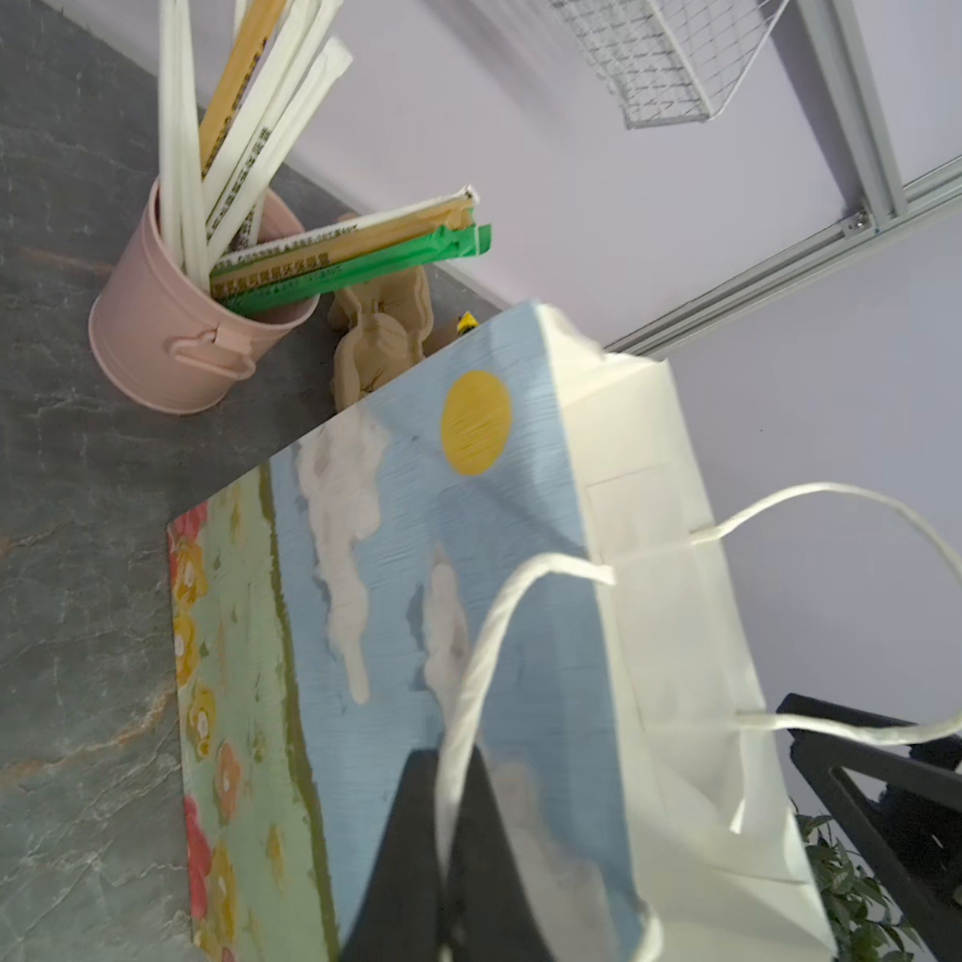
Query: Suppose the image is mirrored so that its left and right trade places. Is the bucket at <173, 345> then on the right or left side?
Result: right
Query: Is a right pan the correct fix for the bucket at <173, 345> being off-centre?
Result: no
